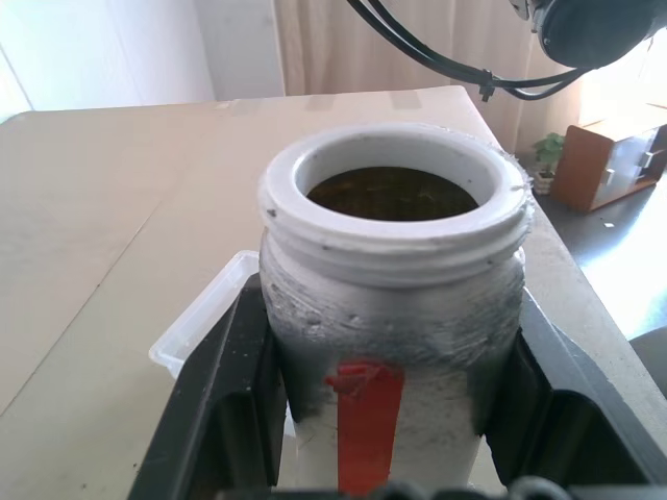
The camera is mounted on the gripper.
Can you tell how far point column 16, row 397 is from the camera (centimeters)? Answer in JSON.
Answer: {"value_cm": 26.3}
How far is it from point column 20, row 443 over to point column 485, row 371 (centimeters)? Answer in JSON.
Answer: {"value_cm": 28.9}
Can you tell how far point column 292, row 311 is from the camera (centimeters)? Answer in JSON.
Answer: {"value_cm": 6.1}
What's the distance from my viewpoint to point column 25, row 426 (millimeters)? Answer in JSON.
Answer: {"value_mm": 245}
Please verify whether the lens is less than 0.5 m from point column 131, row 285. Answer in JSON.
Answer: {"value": true}
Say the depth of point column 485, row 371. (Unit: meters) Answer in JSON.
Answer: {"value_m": 0.064}
